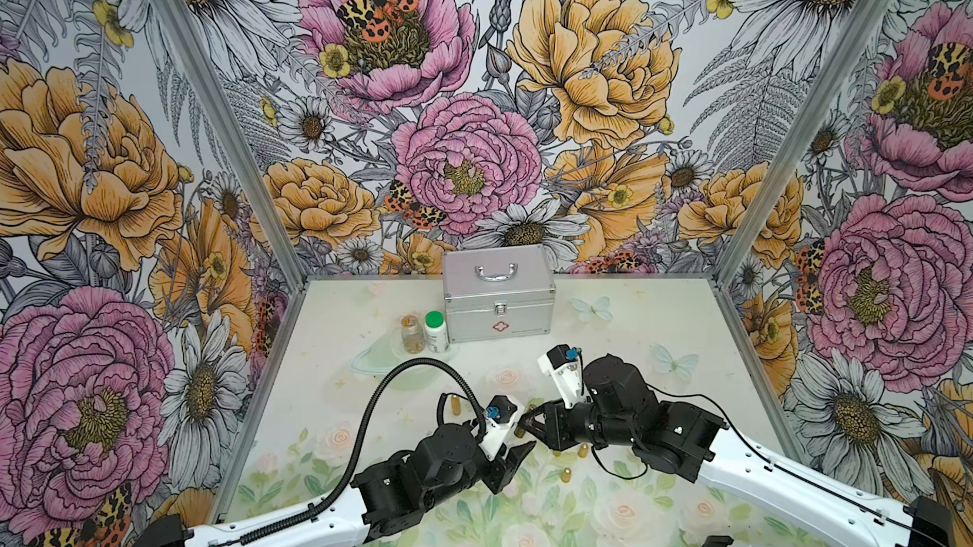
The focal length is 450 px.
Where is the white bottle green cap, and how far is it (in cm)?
(435, 321), 101.7 cm
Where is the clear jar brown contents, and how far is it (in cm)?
(413, 338), 105.5 cm
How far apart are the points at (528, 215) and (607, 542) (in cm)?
74.7
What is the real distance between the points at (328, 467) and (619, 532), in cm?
57.6
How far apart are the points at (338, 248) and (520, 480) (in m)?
0.765
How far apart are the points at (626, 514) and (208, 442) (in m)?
0.826
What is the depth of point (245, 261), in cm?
102.7
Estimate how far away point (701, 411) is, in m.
0.539
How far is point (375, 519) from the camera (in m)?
0.529
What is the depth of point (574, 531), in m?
0.821
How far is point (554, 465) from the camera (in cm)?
90.2
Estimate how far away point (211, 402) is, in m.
0.894
